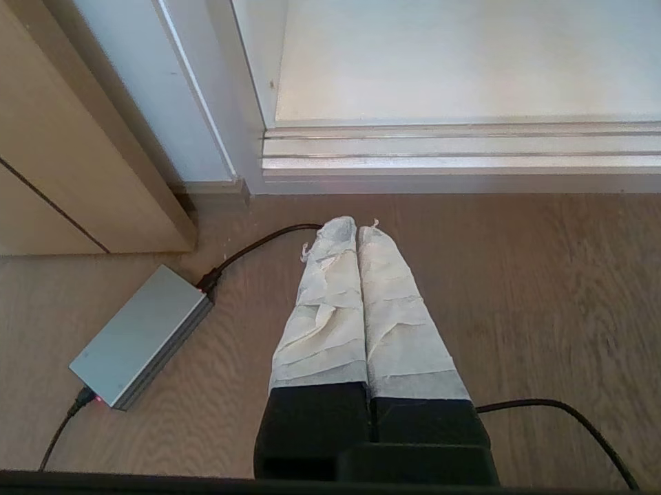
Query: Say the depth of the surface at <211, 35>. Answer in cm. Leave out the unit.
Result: 51.9
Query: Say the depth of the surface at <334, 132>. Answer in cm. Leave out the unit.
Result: 80.8
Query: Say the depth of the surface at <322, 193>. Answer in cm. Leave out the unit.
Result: 83.2
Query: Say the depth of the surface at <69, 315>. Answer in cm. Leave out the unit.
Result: 75.2
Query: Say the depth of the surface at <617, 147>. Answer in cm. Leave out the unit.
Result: 77.1
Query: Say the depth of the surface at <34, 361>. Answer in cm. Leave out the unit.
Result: 71.8
